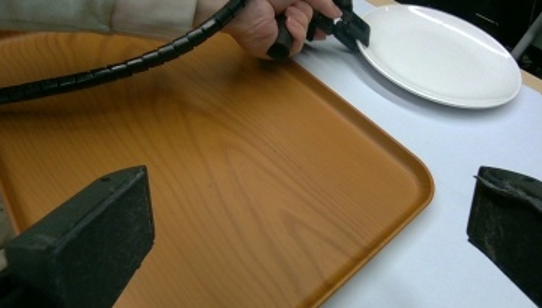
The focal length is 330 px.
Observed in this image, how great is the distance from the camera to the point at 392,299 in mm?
201

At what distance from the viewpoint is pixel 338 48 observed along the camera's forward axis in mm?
398

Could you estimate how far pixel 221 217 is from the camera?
225 millimetres

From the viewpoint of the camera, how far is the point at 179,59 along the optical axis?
1.116ft

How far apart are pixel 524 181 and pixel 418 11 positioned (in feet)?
1.505

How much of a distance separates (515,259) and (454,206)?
20.5 cm

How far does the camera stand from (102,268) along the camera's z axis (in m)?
0.068

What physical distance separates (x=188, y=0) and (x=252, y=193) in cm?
15.7

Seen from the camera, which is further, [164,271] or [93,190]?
[164,271]

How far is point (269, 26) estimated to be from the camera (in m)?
0.287

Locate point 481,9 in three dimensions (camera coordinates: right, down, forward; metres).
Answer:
(1.022, -0.701, 1.545)

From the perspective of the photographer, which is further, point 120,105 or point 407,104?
point 407,104

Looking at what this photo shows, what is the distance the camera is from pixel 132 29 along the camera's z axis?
0.260 m

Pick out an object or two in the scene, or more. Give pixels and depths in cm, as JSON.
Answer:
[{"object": "tray", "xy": [212, 172], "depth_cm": 24.9}]

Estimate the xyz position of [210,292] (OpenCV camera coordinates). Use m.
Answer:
(-0.035, 0.081, 0.191)

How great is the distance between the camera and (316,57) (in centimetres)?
37.9

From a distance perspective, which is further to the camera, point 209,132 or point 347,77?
point 347,77

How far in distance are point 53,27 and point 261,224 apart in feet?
0.691
